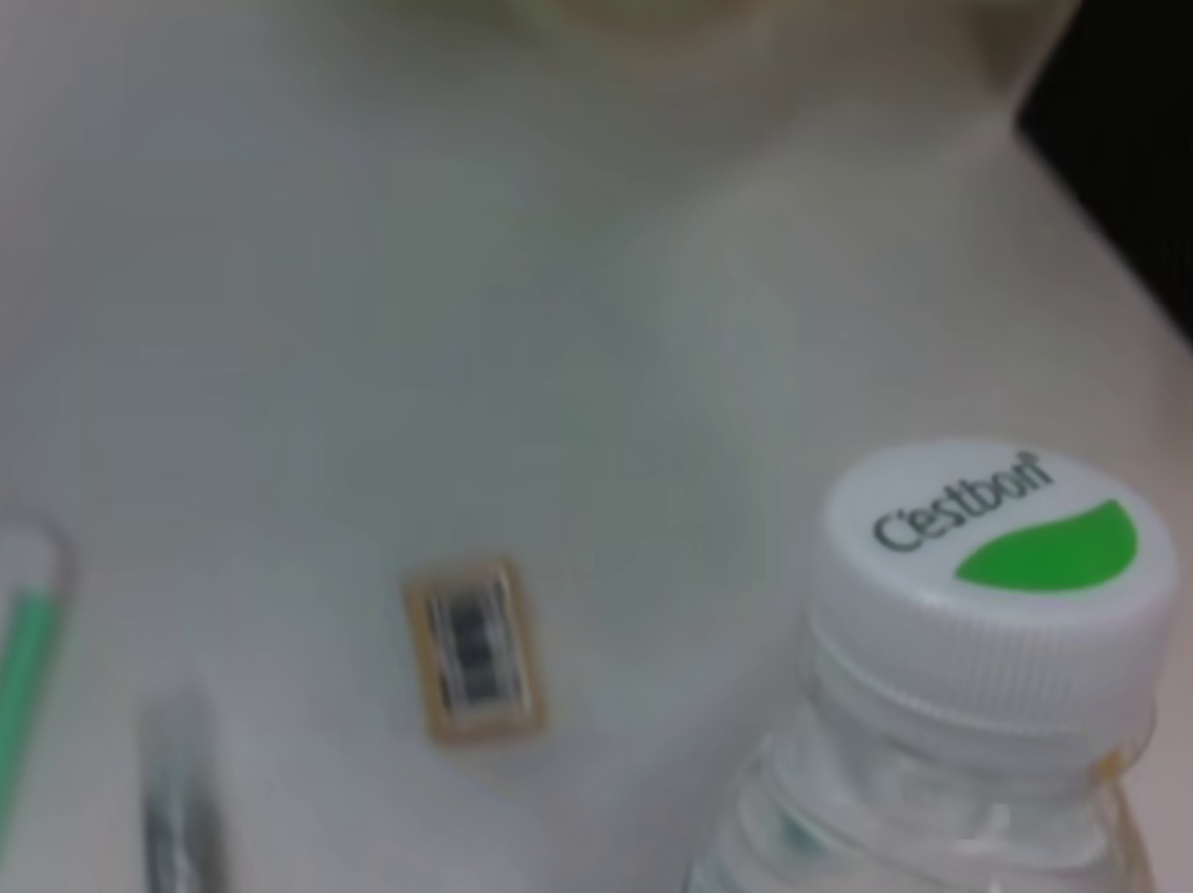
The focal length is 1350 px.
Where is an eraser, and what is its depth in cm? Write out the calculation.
Position in the image: (470, 646)
Opposite edges: (458, 567), (490, 738)
Span in pixels = √((490 − 458)² + (738 − 567)²) = 174 px
Physical span ≈ 3.4 cm
Distance from the camera = focal length × physical span / span in pixels = 1350 × 3.4 / 174 = 26.4 cm
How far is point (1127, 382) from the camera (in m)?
0.278
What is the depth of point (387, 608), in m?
0.277
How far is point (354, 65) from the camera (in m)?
0.307
